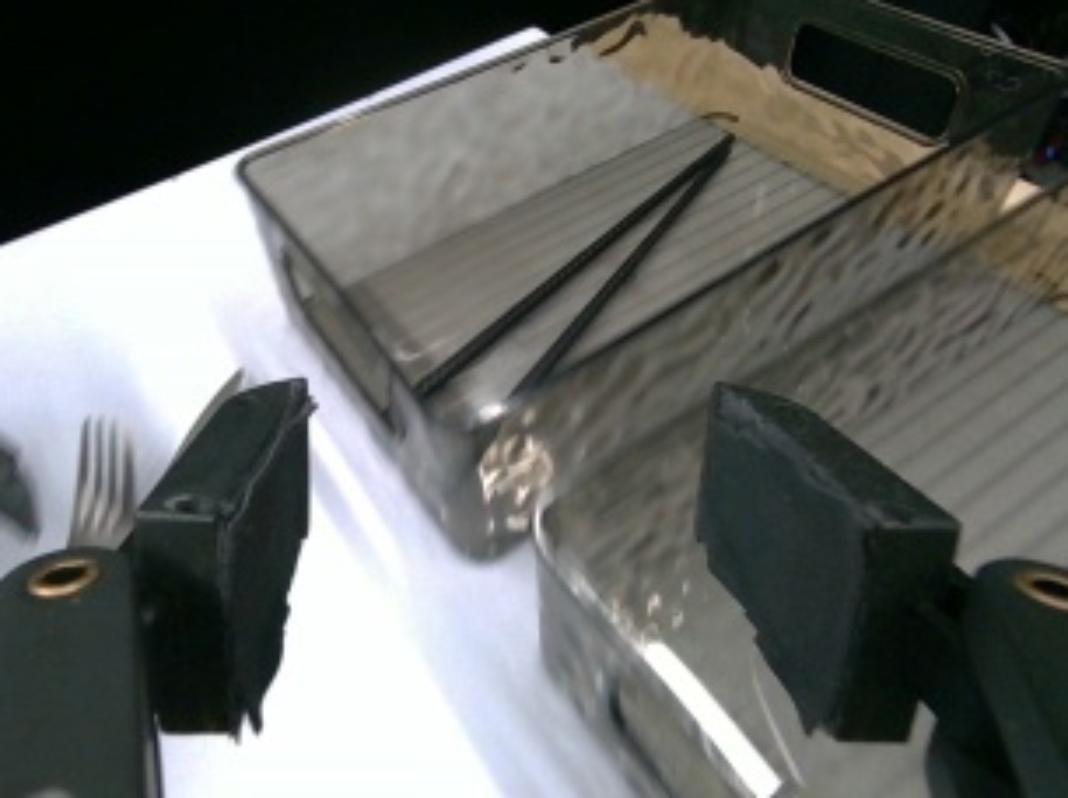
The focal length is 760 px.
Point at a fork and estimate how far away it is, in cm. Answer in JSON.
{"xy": [103, 519], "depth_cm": 26.7}
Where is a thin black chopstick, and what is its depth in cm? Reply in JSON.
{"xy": [537, 299], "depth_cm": 32.2}
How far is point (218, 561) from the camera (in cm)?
6.7
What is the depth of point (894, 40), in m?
0.305
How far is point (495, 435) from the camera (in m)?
0.192
